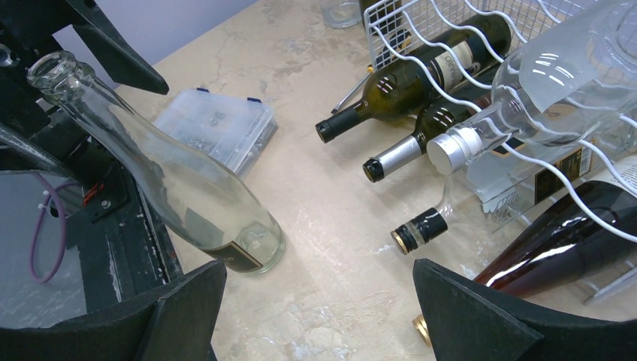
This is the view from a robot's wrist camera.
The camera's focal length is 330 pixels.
### Plotting raw top-origin pixel (x, y) centers on a standard y-up chart, which point sits nearer the chart's bottom, the wine bottle at (399, 90) or the dark bottle at (565, 248)?
The wine bottle.

### If the arm must stay on the far side of the dark bottle at (565, 248) from the wine bottle at (399, 90), which side of the dark bottle at (565, 248) should it be on, right or left?
Right.

### If the camera were centred on the wine bottle at (399, 90) and should pan to centre the dark bottle at (565, 248), which pan direction would be an error, left or right?
Left.

### Is `depth(the wine bottle at (399, 90)) - depth(the dark bottle at (565, 248))` positive or negative?
Positive.

### Suppose one were moved onto the camera's line of sight to the other, both keeping their distances. Which of the wine bottle at (399, 90) or the dark bottle at (565, 248) would do the blocking?
The dark bottle.

### Reading the photo row by row from the top, which of the wine bottle at (399, 90) or the dark bottle at (565, 248) would you reach first?
The wine bottle.

